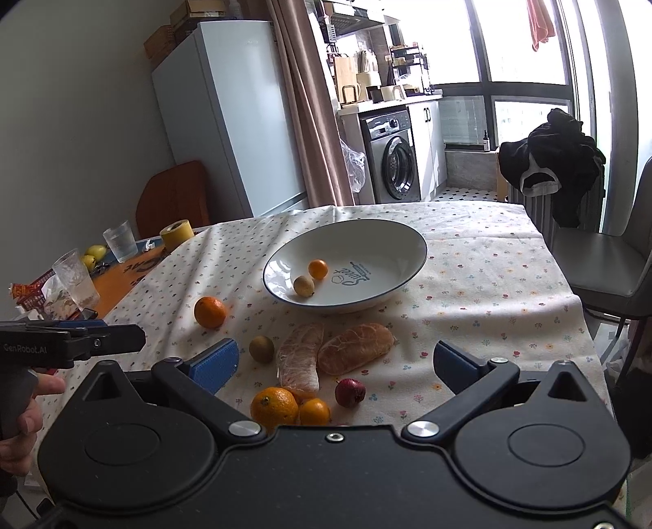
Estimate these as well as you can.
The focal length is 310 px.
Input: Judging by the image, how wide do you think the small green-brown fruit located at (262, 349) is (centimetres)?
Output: 2.8 cm
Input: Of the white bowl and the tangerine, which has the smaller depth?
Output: the tangerine
